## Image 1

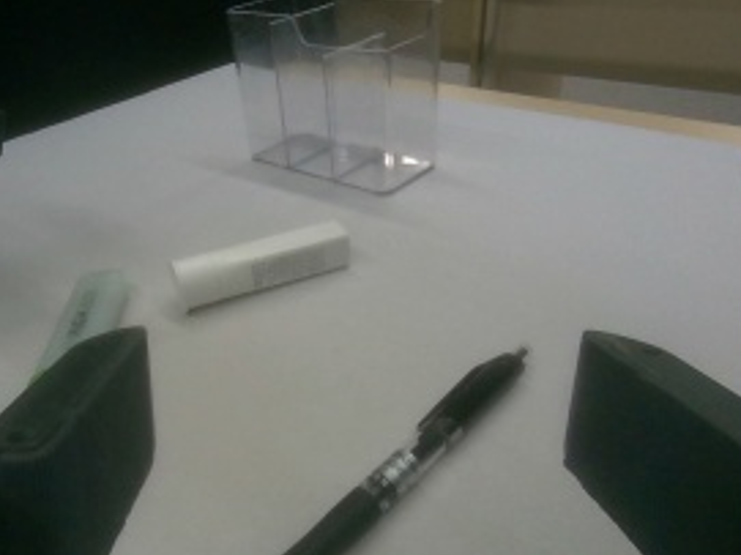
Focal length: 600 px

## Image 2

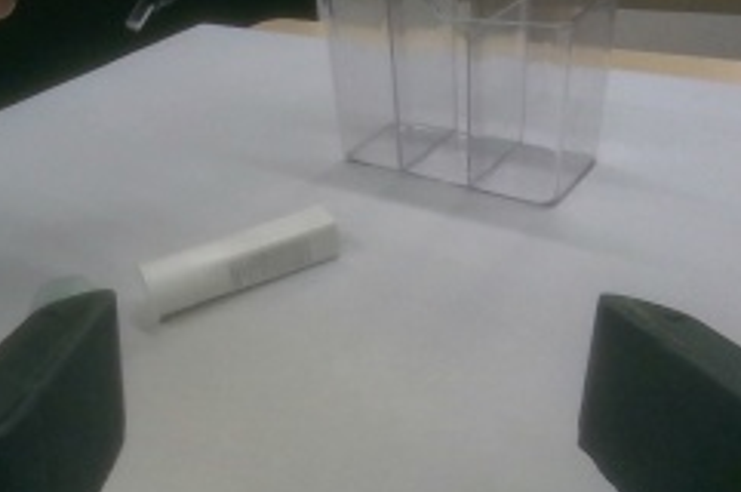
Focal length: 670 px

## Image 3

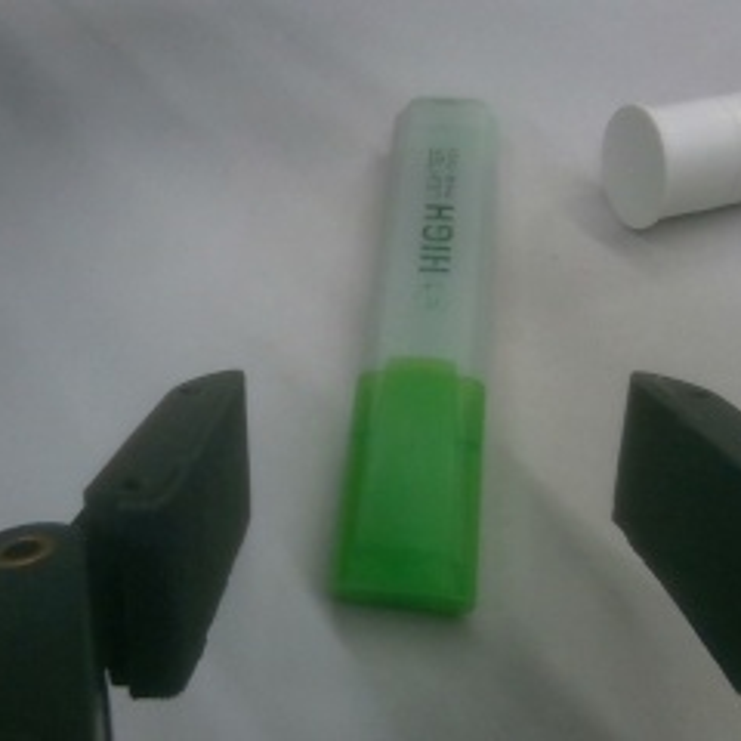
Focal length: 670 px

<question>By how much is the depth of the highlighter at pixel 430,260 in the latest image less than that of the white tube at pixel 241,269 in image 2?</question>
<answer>15.5 cm</answer>
